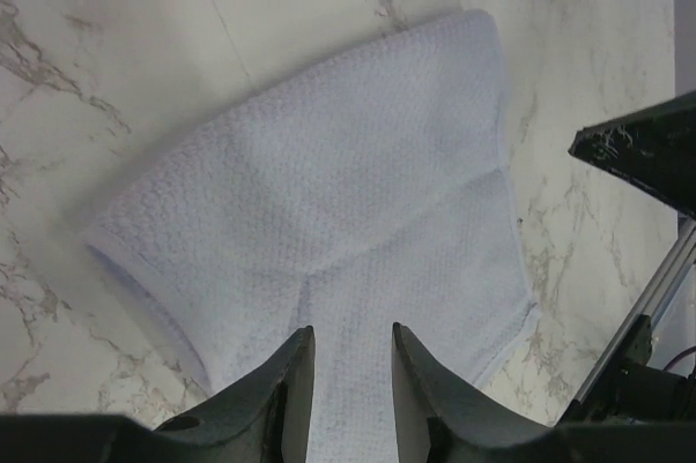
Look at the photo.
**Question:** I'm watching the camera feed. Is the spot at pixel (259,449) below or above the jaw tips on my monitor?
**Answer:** Below.

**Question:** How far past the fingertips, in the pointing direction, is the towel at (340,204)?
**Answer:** 3.5 in.

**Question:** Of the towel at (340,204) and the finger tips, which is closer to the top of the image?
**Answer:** The towel at (340,204).

